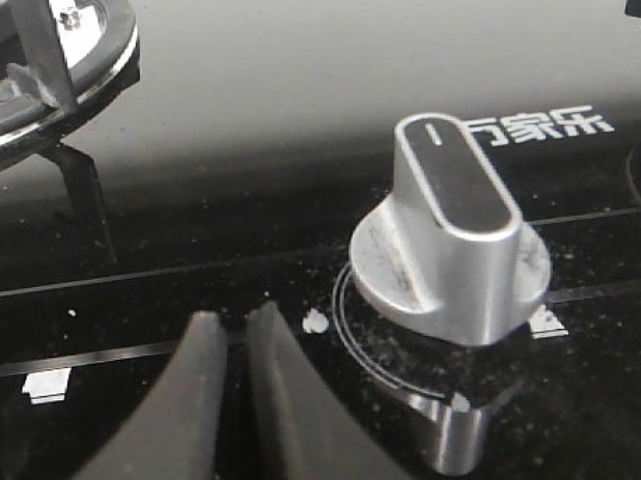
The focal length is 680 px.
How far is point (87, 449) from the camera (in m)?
0.142
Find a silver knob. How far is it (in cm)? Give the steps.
Pixel: (448, 260)
Endpoints: (393, 180), (499, 338)
Apparent span = √((499 − 393)² + (338 − 180)²) = 190 px
True span ≈ 4.0 cm
Depth = focal length × true span / apparent span = 680 × 4.0 / 190 = 14.3 cm
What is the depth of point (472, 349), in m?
0.150
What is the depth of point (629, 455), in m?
0.130
